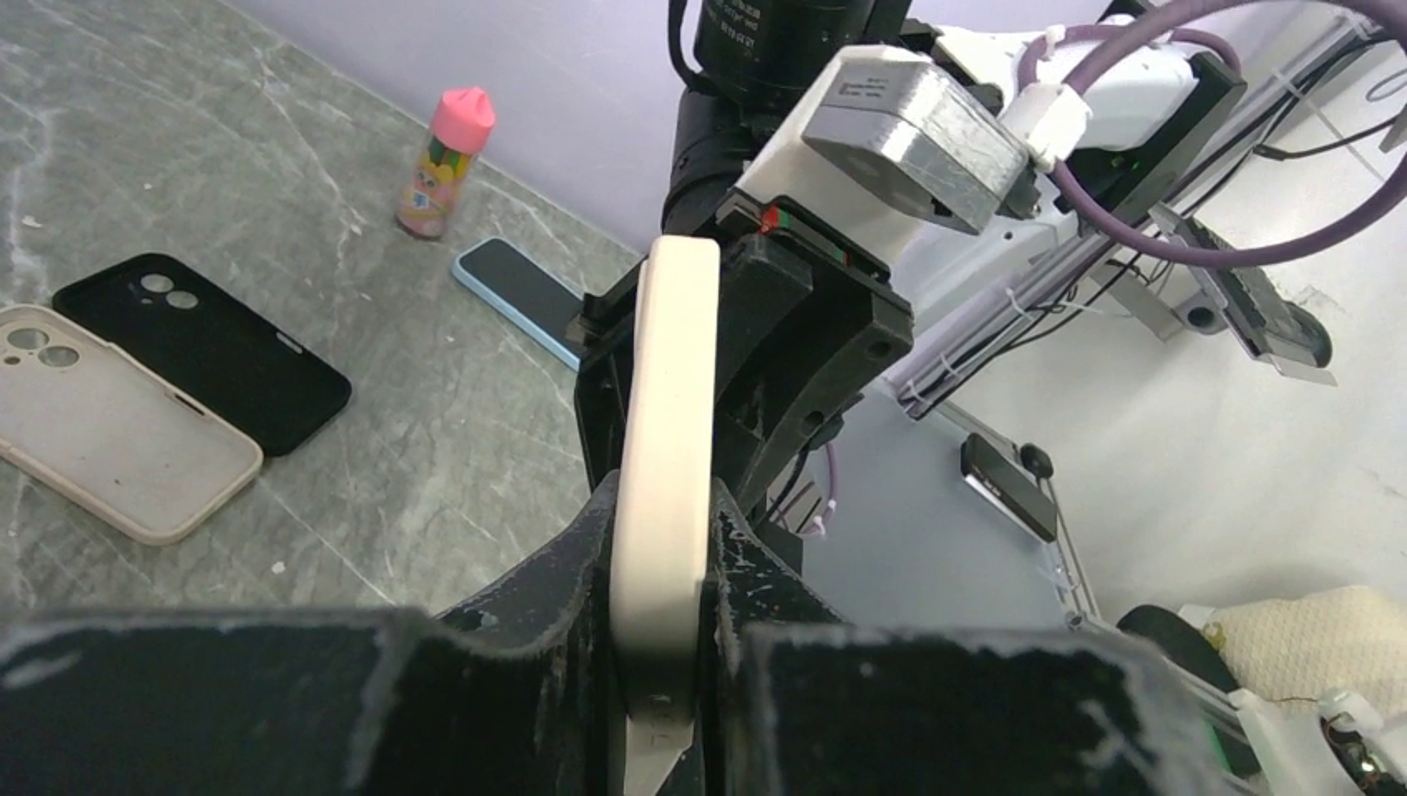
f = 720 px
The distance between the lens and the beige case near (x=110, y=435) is 37.2 cm.
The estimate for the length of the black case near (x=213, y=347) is 15.6 cm.
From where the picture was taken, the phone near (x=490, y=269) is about 61.5 cm away.
